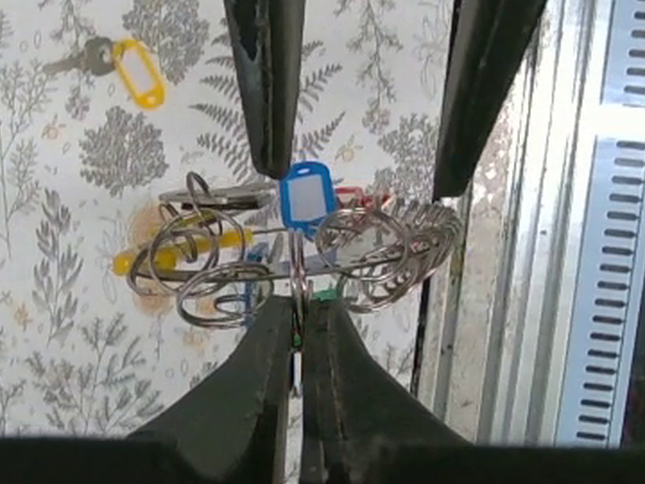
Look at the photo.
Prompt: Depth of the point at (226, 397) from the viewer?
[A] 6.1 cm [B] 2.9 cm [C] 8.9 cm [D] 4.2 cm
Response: C

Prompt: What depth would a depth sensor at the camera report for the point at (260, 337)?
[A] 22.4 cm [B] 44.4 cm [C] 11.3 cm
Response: C

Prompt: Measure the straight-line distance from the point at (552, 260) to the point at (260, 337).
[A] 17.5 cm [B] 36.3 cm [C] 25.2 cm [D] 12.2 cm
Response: B

